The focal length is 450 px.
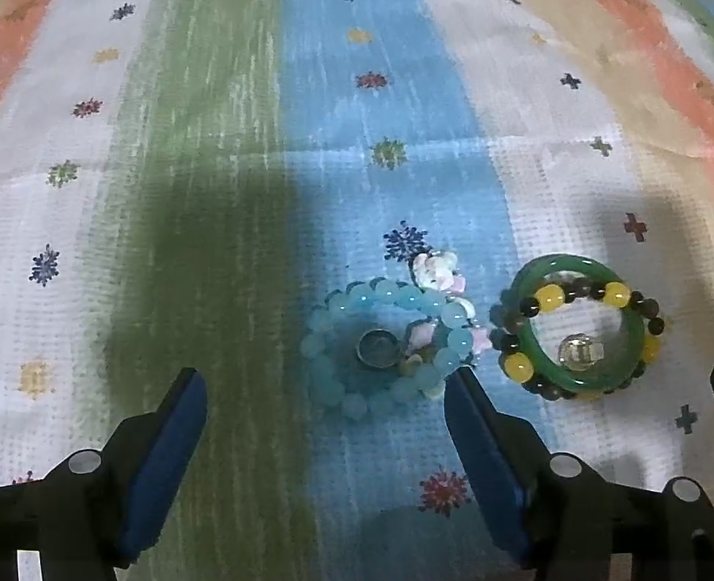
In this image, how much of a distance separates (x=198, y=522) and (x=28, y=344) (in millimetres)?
120

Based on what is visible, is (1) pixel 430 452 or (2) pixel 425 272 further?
(2) pixel 425 272

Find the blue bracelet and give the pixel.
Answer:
(383, 346)

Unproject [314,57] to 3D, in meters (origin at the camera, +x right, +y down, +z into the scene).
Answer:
(-0.026, -0.153, 0.267)

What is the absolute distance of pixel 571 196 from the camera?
234mm

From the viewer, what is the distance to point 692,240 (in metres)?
0.231

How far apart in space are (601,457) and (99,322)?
24.7 centimetres

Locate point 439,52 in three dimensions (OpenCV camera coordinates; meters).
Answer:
(0.059, -0.162, 0.276)

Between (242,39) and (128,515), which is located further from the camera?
(242,39)

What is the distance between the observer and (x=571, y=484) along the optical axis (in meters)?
0.073

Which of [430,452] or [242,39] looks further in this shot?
[242,39]

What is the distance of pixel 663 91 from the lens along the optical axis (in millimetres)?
289

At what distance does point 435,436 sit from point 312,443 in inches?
2.06

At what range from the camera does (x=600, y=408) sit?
192 millimetres

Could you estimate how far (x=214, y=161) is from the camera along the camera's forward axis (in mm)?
229

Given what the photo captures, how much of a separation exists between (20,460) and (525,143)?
1.051 feet

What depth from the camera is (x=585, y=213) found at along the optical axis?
23.1 cm

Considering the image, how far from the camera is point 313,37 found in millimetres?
275
